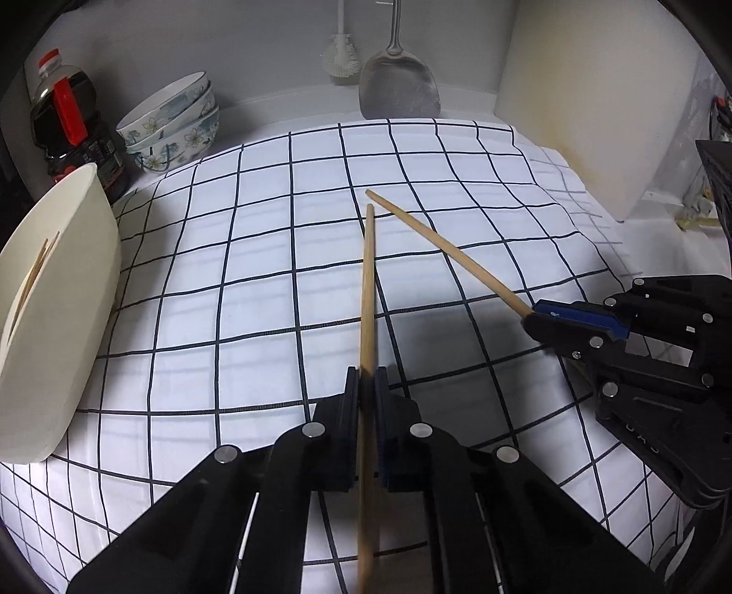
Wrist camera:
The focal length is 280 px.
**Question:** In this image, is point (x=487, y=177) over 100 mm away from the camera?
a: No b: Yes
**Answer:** b

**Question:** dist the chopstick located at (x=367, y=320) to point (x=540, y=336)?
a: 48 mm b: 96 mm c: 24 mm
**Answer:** b

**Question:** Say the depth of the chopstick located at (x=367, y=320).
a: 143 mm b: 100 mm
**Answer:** a

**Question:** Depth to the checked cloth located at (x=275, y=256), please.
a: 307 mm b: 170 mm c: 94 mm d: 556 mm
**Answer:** b

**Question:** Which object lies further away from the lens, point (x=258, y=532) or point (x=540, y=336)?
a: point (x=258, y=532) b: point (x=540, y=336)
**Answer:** b

